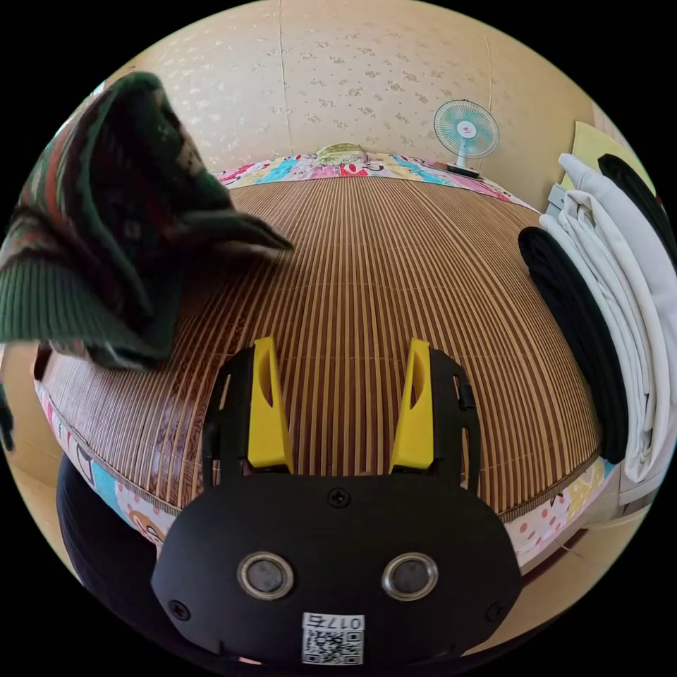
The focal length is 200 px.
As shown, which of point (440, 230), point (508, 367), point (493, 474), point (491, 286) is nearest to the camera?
point (493, 474)

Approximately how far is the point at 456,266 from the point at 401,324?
15.4 centimetres

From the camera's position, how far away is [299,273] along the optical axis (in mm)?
232

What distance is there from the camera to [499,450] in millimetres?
113

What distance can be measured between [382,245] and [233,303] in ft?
0.720

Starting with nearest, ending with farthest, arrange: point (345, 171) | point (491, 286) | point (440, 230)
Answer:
point (491, 286) → point (440, 230) → point (345, 171)

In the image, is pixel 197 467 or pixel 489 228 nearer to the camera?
pixel 197 467

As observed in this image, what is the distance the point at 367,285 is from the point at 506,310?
182 mm

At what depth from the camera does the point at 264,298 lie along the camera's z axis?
20.8cm

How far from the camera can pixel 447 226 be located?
1.040ft

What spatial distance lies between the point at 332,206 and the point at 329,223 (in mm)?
95

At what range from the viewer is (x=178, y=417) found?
134mm

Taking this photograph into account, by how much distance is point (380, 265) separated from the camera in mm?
237

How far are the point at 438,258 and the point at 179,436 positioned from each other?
14.51 inches

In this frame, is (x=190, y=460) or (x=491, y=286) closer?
(x=190, y=460)

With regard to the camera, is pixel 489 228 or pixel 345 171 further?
pixel 345 171

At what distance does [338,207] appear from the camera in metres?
0.365

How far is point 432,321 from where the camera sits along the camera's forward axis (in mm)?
184

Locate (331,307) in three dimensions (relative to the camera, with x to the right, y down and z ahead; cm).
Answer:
(-0.6, -3.7, 19.8)

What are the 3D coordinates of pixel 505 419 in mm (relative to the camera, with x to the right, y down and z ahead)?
(144, 64, 125)

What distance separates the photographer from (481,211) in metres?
0.402

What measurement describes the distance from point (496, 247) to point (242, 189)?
844 millimetres

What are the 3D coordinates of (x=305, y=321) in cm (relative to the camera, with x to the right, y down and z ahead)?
(-3.2, -2.3, 18.9)
